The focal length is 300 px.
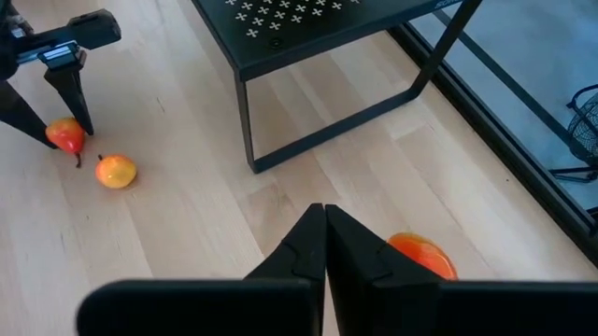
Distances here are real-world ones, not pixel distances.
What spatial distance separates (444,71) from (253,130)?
9.72 inches

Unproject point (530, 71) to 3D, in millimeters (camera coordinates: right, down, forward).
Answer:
(1238, -506, 1597)

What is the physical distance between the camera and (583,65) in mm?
1655

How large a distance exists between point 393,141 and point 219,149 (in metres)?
0.20

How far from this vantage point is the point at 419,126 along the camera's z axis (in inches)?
14.17

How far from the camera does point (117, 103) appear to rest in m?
0.33

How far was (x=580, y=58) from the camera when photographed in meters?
1.68

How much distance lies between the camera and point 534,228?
320 mm

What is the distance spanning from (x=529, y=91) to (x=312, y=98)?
5.517 feet

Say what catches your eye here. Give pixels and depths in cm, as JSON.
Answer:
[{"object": "orange fruit", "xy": [422, 254], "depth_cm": 24.8}]

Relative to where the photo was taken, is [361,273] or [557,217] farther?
[557,217]

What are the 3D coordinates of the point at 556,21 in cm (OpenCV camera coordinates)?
(154.7, -86.9, 179.7)

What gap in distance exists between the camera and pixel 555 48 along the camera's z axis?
169.4 centimetres

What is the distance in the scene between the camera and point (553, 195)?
32.0 centimetres

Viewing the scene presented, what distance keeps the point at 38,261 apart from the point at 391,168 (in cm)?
34.4

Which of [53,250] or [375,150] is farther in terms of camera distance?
[375,150]

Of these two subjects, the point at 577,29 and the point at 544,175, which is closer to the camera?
the point at 544,175

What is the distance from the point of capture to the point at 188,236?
28.2cm
